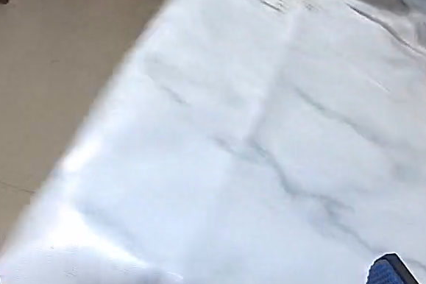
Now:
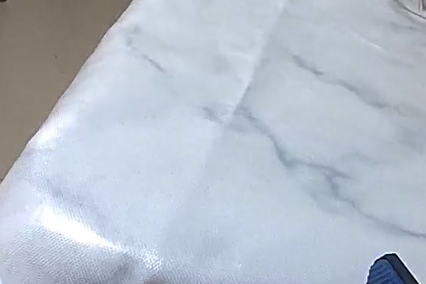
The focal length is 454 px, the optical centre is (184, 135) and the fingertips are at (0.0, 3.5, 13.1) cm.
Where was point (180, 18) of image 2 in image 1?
[195, 49]
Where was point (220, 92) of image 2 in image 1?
[231, 123]
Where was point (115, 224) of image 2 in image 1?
[141, 242]
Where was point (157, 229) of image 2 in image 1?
[178, 248]
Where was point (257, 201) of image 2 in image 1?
[265, 226]
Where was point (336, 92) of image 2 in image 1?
[337, 127]
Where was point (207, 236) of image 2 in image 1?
[222, 256]
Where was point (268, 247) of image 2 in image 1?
[276, 268]
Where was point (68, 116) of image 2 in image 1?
[95, 141]
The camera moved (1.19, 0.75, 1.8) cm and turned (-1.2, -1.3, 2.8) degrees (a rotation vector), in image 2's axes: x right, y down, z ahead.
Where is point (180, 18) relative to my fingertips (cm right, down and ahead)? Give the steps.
Match in image 1: (195, 49)
Lens distortion: small
Without the rotation = (195, 49) rotated by (1.2, 1.3, -2.8) degrees = (201, 38)
Parallax in x = 201 - 180 = 21 px
Pixels from centre = 201 - 184 = 17 px
Depth = (focal length · move right - pixels from centre · move ahead) / parallax = (454 · 1.19 - 17 · 1.8) / 21 = (540.26 - 30.6) / 21 = 509.66 / 21 = 24.3 cm
Right of the camera ≈ -0.2 cm
Down from the camera ≈ -6.4 cm
From the fingertips = (right, down, depth) - fingertips = (-0.2, -6.4, 24.3) - (0.0, 3.5, 13.1) = (-0.2, -9.9, 11.2) cm
If I closed now, would that point be between the fingertips? no
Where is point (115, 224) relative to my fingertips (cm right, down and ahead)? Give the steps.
Match in image 1: (141, 242)
Lens distortion: small
Without the rotation = (141, 242) rotated by (1.2, 1.3, -2.8) degrees = (157, 234)
Parallax in x = 157 - 115 = 42 px
Pixels from centre = 157 - 184 = -27 px
Depth = (focal length · move right - pixels from centre · move ahead) / parallax = (454 · 1.19 - (-27) · 1.8) / 42 = (540.26 - (-48.6)) / 42 = 588.86 / 42 = 14.0 cm
Right of the camera = (x - centre x) · depth / focal length = (115 - 184) · 14.0 / 454 = -2.1 cm
Down from the camera = (y - centre y) · depth / focal length = (224 - 135) · 14.0 / 454 = 2.7 cm
From the fingertips = (right, down, depth) - fingertips = (-2.1, 2.7, 14.0) - (0.0, 3.5, 13.1) = (-2.1, -0.8, 0.9) cm
If I closed now, would that point be between the fingertips? maybe
